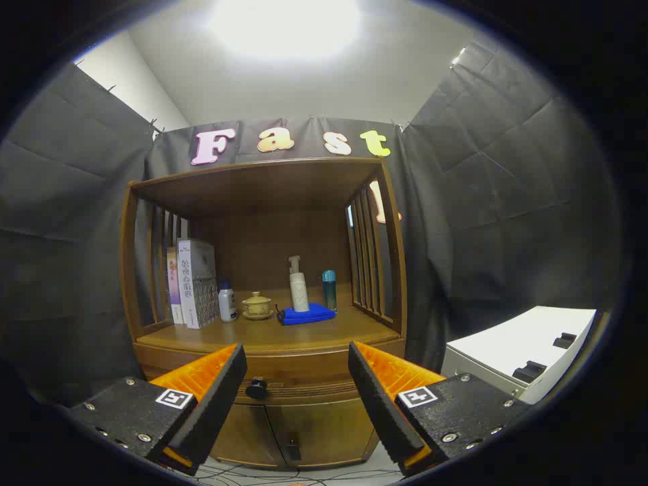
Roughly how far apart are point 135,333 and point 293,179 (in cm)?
51.4

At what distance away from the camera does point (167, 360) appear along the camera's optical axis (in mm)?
281

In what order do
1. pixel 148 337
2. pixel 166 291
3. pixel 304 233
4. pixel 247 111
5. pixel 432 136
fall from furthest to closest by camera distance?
1. pixel 247 111
2. pixel 432 136
3. pixel 304 233
4. pixel 166 291
5. pixel 148 337

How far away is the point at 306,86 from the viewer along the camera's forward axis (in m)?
1.77

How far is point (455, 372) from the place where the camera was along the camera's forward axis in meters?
0.39

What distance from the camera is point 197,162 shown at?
42.81 inches

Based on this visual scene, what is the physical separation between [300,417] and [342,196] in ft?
2.07

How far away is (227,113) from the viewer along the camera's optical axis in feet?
6.68

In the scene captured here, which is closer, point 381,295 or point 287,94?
point 381,295

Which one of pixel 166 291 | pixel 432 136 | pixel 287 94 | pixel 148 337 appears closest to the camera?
pixel 148 337

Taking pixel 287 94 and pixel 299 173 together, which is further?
pixel 287 94

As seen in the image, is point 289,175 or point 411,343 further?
point 411,343

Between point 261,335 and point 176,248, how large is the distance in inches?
13.14

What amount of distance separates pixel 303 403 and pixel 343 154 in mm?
1389

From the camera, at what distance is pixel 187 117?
6.375 ft

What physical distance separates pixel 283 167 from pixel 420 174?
3.581 ft

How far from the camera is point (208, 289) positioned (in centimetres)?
52.2

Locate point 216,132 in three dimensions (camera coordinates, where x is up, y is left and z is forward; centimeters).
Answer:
(85.4, 67.6, 116.0)

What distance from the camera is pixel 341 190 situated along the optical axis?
0.56m

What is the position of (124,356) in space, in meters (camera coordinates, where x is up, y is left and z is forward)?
(-0.571, 0.847, 0.523)

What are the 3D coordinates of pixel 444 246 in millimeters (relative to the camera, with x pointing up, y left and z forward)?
(-15, -636, 1040)

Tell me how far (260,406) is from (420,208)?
49.57 inches

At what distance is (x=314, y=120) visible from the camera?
1327mm
